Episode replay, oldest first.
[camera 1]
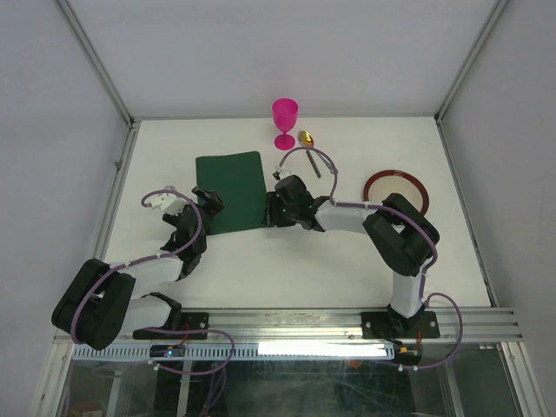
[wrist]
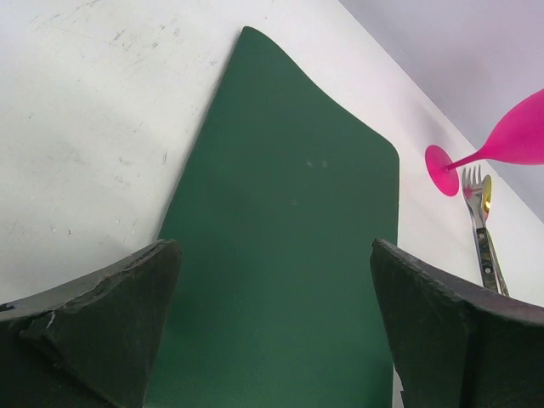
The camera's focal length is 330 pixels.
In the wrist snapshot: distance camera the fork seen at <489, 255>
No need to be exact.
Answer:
42 cm.
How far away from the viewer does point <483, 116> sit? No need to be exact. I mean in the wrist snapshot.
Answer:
52 cm.
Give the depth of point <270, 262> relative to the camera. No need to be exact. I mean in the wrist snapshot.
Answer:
24 cm.
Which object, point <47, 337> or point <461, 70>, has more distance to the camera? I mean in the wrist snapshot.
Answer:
Point <461, 70>.
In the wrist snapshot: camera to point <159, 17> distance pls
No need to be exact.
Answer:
26 cm.
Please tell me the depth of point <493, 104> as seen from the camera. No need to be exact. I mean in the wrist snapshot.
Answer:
50 cm.
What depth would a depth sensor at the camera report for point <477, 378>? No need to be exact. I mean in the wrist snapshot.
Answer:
7 cm.
